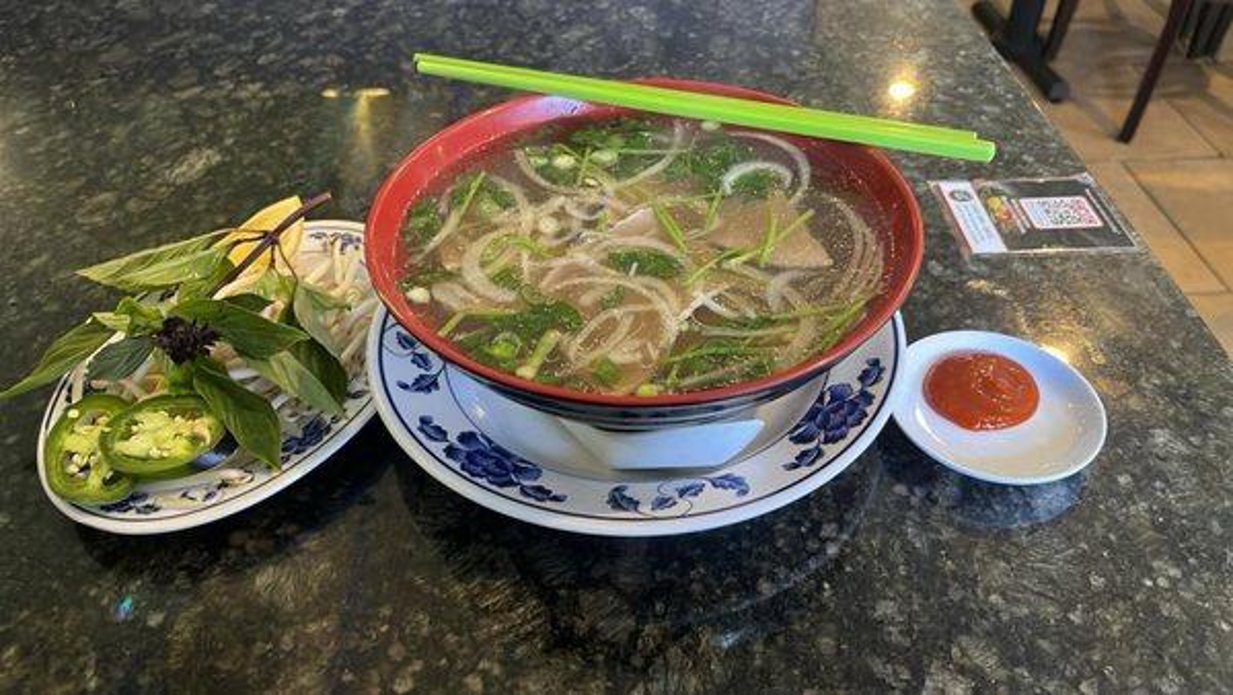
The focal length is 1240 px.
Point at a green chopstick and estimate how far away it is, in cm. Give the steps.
Pixel: (720, 107)
Opposite edges: (416, 62), (995, 149)
Span in pixels = √((995 - 416)² + (149 - 62)²) = 585 px
Actual span ≈ 26.7 cm
Distance from the camera = focal length × actual span / span in pixels = 1240 × 26.7 / 585 = 56.6 cm
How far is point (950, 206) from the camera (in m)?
0.714
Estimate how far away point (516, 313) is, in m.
0.562
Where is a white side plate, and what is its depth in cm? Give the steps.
Pixel: (229, 476)
Opposite edges: (101, 529), (360, 245)
Span in pixels = √((360 - 101)² + (529 - 245)²) = 384 px
Actual span ≈ 16.4 cm
Distance from the camera = focal length × actual span / span in pixels = 1240 × 16.4 / 384 = 53.0 cm
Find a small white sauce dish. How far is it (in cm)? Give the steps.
Pixel: (1020, 443)
Opposite edges: (903, 389), (1104, 439)
Span in pixels = √((1104 - 903)² + (439 - 389)²) = 207 px
Actual span ≈ 9.4 cm
Distance from the camera = focal length × actual span / span in pixels = 1240 × 9.4 / 207 = 56.3 cm
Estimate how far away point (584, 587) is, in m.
0.521
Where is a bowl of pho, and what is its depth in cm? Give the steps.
Pixel: (642, 258)
Opposite edges: (366, 249), (917, 266)
Span in pixels = √((917 - 366)² + (266 - 249)²) = 551 px
Actual span ≈ 25.6 cm
Distance from the camera = focal length × actual span / span in pixels = 1240 × 25.6 / 551 = 57.6 cm
